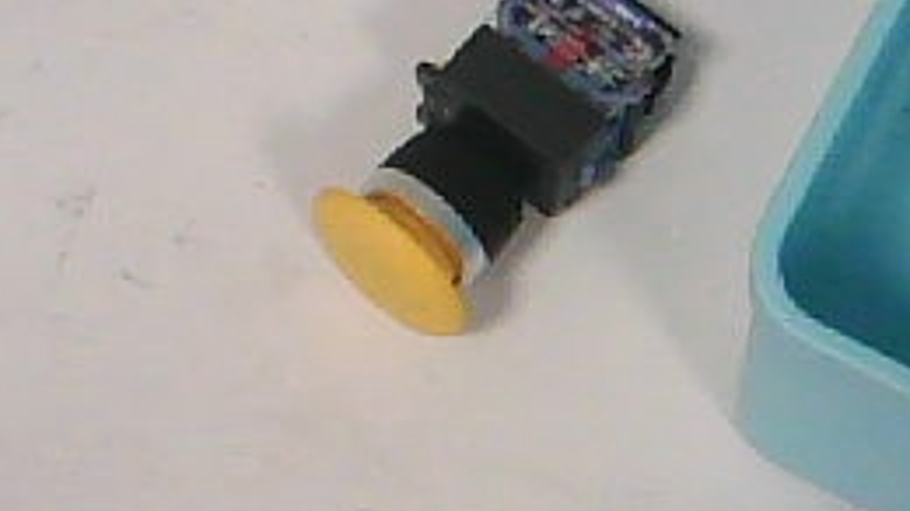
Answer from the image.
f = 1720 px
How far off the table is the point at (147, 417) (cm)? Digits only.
0.0
